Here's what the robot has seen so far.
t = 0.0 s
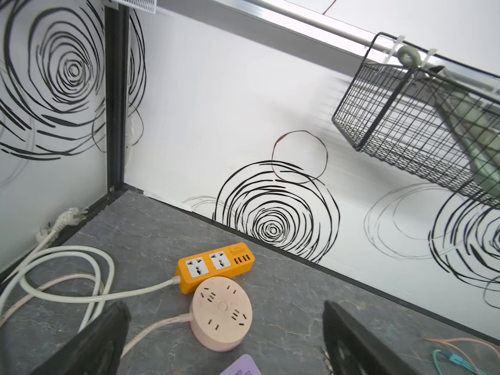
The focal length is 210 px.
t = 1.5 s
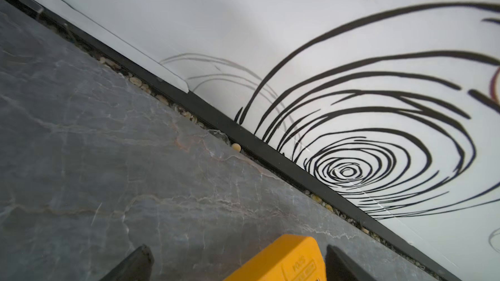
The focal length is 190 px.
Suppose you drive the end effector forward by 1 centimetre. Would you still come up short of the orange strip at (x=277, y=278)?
yes

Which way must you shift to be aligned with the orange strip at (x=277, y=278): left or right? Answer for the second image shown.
right

